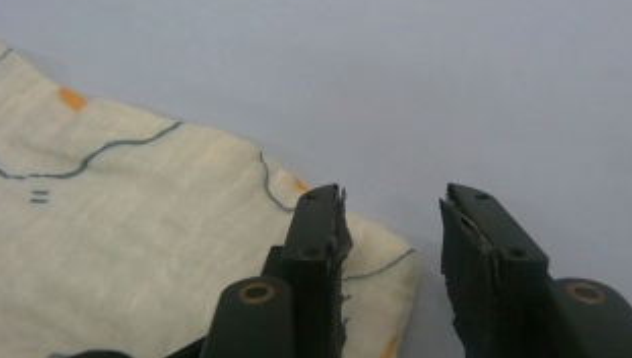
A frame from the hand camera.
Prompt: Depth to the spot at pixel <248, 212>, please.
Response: 115 mm

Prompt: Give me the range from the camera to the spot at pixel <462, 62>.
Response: 154 mm

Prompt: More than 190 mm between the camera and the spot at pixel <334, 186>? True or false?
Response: false

